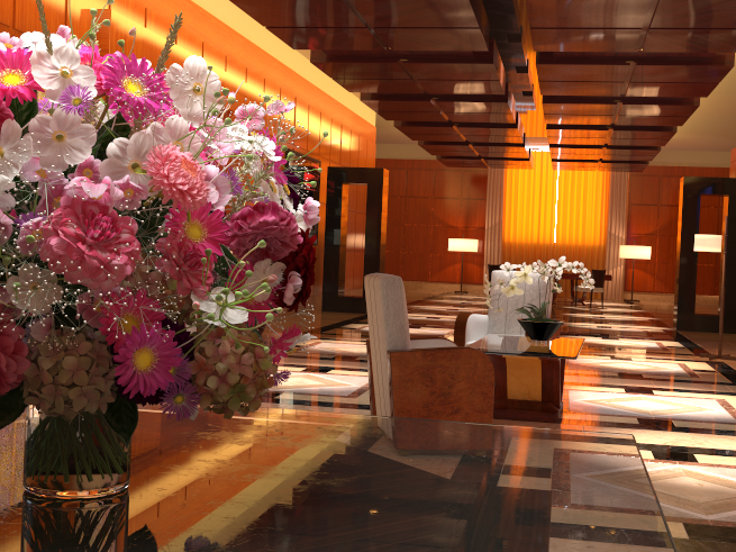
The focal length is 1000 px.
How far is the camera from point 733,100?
18.5m

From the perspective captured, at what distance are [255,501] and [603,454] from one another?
71 centimetres

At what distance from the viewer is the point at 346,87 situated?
1348 centimetres

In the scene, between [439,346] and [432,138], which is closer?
[439,346]

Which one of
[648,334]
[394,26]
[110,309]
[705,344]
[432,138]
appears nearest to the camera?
[110,309]

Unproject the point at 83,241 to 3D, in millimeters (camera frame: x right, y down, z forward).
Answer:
(-316, -39, 1112)

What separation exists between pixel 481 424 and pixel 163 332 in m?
0.99

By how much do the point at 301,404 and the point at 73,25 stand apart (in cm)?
408

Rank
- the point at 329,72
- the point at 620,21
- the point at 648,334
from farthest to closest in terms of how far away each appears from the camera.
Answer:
the point at 648,334, the point at 329,72, the point at 620,21

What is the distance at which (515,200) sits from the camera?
27.8 metres

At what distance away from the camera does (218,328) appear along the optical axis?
1.26 m

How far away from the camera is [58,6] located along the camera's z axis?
840 centimetres

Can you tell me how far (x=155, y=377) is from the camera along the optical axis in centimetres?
117

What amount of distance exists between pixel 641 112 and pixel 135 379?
14328mm

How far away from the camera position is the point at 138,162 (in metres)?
1.18

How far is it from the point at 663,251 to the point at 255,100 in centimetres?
1705

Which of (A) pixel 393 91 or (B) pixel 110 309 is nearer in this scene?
(B) pixel 110 309

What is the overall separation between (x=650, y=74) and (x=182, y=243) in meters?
11.2

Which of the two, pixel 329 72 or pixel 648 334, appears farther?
pixel 648 334

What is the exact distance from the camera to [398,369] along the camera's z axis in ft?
16.9

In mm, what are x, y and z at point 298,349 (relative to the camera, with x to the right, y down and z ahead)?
(-746, 783, 10695)

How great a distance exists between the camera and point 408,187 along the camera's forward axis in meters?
28.6

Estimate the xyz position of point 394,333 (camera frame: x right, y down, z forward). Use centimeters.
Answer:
(14, 30, 523)
